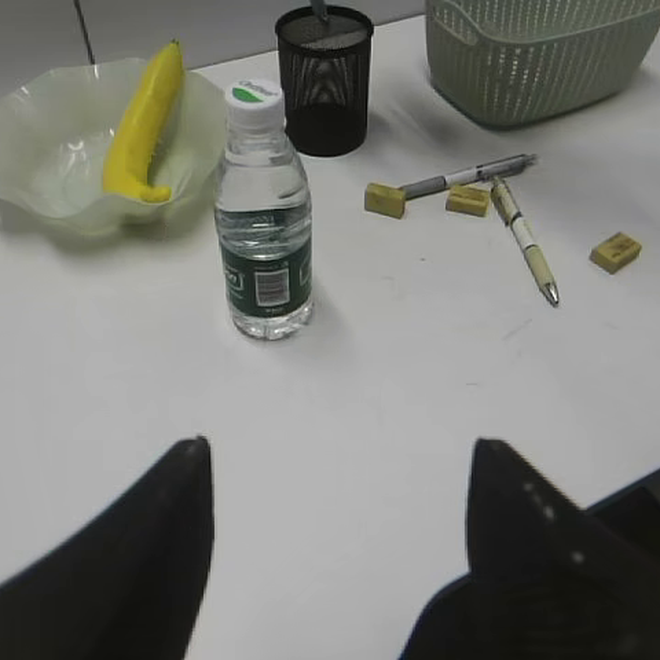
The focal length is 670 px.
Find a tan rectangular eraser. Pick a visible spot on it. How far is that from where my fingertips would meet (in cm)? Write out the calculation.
Where the fingertips would meet: at (338, 503), depth ≈ 12.0 cm
Tan rectangular eraser: at (618, 250), depth ≈ 49.6 cm
Ahead = object depth - fingertip depth = 49.6 - 12.0 = 37.6 cm
Right of the fingertips ≈ 21.2 cm
Down from the fingertips ≈ -7.4 cm
Straight-line distance = sqrt(ahead^2 + right^2 + down^2) = sqrt(37.6^2 + 21.2^2 + (-7.4)^2) = 43.8 cm
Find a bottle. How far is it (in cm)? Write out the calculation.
Pixel: (263, 195)
Edges: (216, 209), (310, 209)
Span in pixels = 310 - 216 = 94 px
Actual span ≈ 5.4 cm
Distance from the camera = focal length * actual span / span in pixels = 670 * 5.4 / 94 = 38.5 cm
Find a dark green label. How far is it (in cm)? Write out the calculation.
Pixel: (266, 289)
Edges: (227, 281), (311, 277)
Span in pixels = sqrt((311 - 227)^2 + (281 - 277)^2) = 84 px
Actual span ≈ 5.3 cm
Distance from the camera = focal length * actual span / span in pixels = 670 * 5.3 / 84 = 42.3 cm
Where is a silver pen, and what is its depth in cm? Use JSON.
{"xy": [502, 195], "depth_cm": 54.4}
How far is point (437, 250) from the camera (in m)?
0.516
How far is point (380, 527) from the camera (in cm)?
36.7
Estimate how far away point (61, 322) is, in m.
0.471
